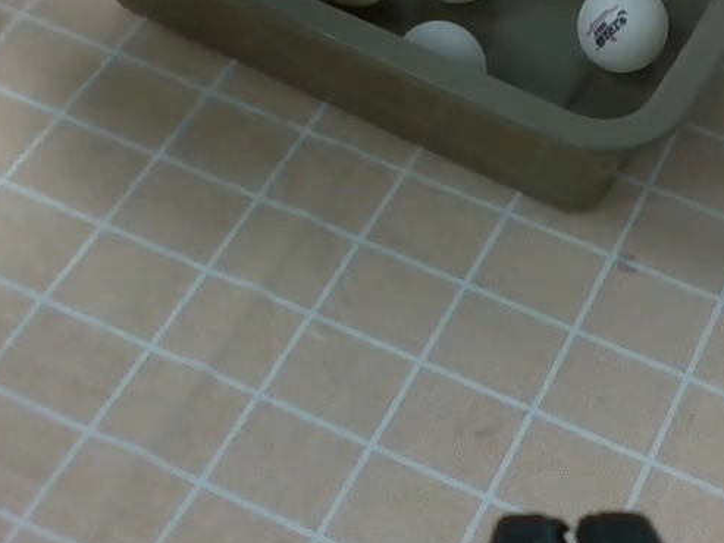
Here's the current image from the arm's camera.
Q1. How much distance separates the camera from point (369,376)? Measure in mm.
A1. 511

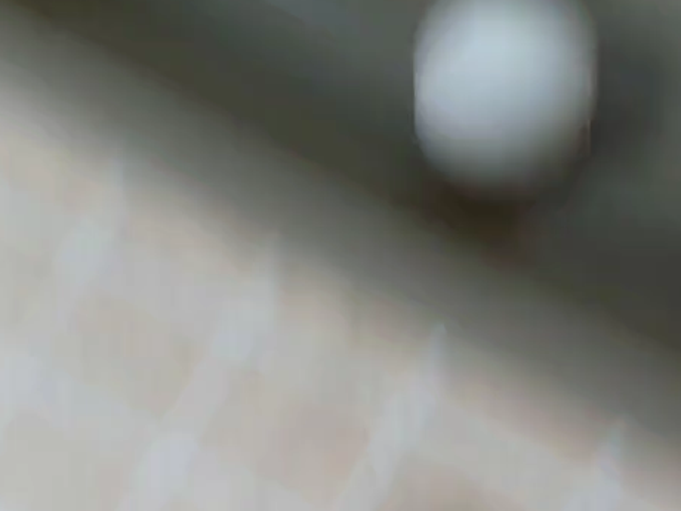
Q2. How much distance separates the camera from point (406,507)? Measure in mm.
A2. 316

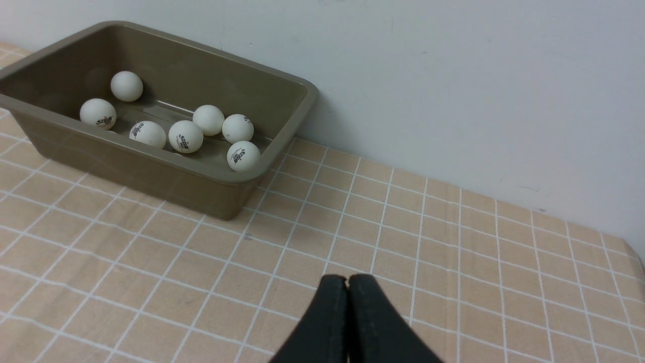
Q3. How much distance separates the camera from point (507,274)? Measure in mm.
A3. 521

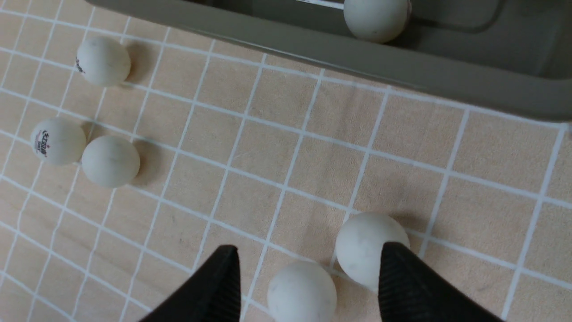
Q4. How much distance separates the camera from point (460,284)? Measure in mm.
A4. 222

